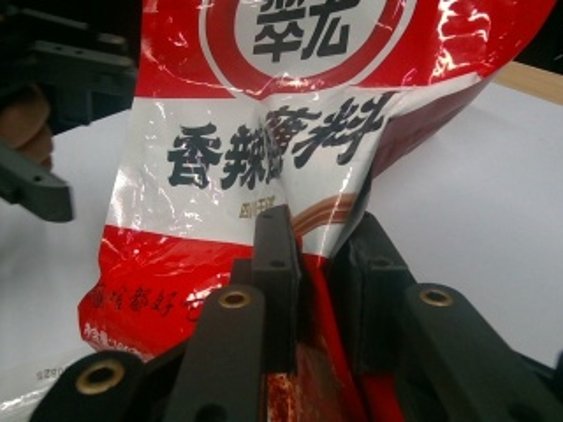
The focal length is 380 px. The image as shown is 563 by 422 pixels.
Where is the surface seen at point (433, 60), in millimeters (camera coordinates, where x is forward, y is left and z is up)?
(99, -39, 39)

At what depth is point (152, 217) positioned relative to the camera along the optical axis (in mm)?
164

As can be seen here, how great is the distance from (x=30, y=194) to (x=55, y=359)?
132 mm

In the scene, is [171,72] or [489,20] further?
[171,72]

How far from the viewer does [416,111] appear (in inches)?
3.66

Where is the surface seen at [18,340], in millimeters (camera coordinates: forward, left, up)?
(249, 173, -85)

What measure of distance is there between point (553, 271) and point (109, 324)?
244 mm

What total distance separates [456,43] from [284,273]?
0.240 feet

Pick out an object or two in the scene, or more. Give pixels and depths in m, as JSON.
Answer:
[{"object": "red bag", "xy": [261, 159], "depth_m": 0.141}]

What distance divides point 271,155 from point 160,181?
62mm

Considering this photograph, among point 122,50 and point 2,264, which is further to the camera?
point 2,264

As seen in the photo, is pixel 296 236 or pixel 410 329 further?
pixel 296 236

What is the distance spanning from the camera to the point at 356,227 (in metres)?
0.094

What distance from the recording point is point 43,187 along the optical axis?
151mm

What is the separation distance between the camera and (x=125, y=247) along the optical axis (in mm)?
164

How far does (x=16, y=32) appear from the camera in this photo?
0.204m

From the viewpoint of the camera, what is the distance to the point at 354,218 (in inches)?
3.61

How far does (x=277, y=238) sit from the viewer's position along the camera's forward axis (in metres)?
0.088
